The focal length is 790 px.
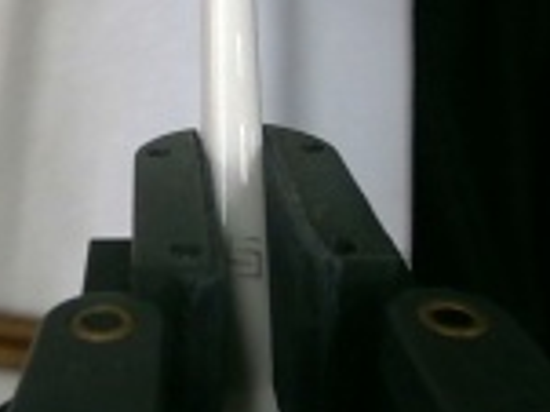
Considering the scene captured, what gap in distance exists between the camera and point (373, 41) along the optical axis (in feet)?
0.611

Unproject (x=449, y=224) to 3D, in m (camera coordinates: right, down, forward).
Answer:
(0.043, 0.004, 0.209)

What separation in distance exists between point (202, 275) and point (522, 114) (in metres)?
0.172

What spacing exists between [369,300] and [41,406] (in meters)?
0.033

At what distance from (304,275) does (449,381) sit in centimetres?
2.2

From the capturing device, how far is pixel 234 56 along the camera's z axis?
115 millimetres

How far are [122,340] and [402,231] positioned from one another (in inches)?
4.54

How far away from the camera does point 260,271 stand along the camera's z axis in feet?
0.322

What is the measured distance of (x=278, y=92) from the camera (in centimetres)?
17.9

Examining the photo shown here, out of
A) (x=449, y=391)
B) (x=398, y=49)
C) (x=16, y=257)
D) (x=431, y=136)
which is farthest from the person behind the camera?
(x=431, y=136)

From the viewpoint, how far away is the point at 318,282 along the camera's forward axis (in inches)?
3.11

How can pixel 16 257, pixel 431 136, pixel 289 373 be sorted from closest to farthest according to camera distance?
1. pixel 289 373
2. pixel 16 257
3. pixel 431 136

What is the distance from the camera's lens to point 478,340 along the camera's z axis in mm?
70

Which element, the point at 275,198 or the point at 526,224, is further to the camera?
the point at 526,224

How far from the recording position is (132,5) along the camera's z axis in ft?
0.581

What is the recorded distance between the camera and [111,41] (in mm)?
174

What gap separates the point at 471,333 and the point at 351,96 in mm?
116

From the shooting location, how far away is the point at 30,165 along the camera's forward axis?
164 mm

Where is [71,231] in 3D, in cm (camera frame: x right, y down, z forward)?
(-4.3, 0.5, 16.3)

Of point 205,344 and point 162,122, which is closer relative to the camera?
point 205,344

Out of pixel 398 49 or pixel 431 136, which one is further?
pixel 431 136

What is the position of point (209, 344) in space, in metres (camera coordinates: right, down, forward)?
(-0.007, 0.013, 0.079)
